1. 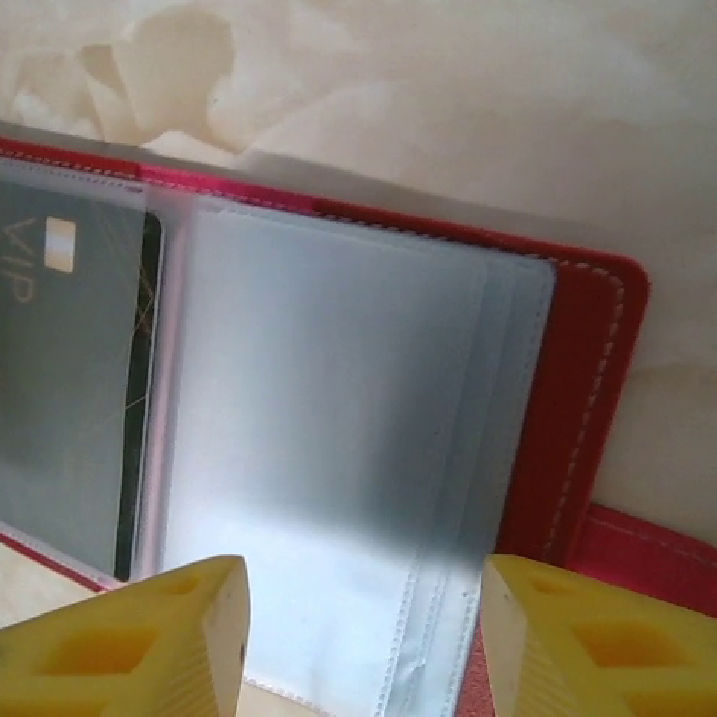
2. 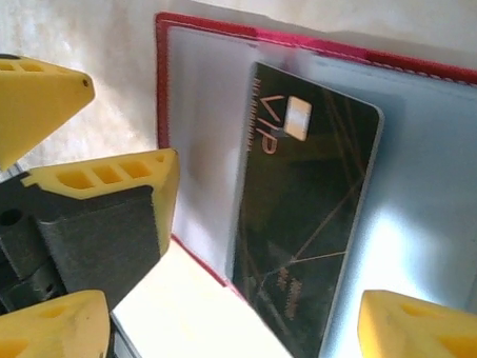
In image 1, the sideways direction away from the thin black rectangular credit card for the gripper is right.
